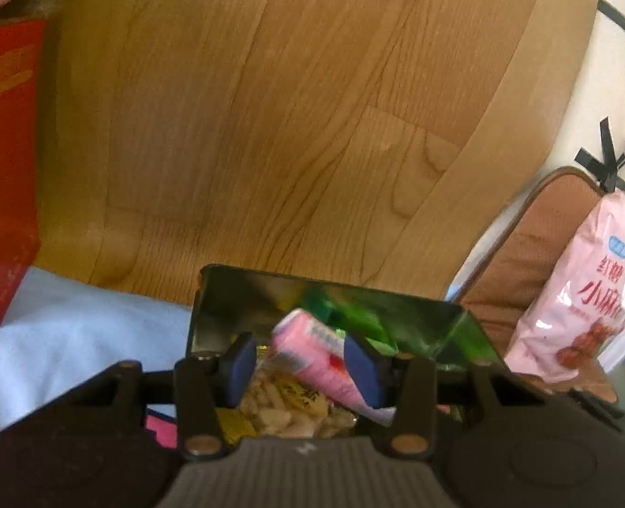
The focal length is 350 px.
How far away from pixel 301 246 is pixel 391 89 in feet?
0.51

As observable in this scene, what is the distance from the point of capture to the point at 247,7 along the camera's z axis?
0.18 m

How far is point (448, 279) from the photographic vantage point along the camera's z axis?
0.36 m

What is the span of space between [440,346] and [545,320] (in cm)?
14.8

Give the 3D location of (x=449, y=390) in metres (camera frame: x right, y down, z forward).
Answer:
(0.039, 0.038, 0.088)

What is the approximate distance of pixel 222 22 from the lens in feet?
0.59

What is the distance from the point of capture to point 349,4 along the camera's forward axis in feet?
0.59

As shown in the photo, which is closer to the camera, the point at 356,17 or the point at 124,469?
the point at 124,469

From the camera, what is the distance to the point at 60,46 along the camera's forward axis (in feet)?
0.53

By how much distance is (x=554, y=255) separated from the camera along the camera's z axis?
33.6 centimetres

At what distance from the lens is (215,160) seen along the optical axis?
0.24m

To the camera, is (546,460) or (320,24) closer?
(546,460)

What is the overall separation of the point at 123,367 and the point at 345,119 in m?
0.21

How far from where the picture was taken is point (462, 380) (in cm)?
8.7

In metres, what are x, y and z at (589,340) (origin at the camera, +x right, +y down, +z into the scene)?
(0.319, 0.097, 0.298)

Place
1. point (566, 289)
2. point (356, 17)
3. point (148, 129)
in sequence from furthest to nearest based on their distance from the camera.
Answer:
point (566, 289), point (148, 129), point (356, 17)

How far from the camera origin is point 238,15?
0.588ft

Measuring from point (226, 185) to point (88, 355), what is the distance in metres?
0.16

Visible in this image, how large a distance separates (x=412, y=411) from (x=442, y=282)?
319mm

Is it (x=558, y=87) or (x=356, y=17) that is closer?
(x=356, y=17)

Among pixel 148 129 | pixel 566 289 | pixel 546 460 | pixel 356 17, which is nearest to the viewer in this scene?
pixel 546 460

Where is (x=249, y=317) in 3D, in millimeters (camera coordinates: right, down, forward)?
(-40, 41, 217)

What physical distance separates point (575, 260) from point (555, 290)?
0.129 ft
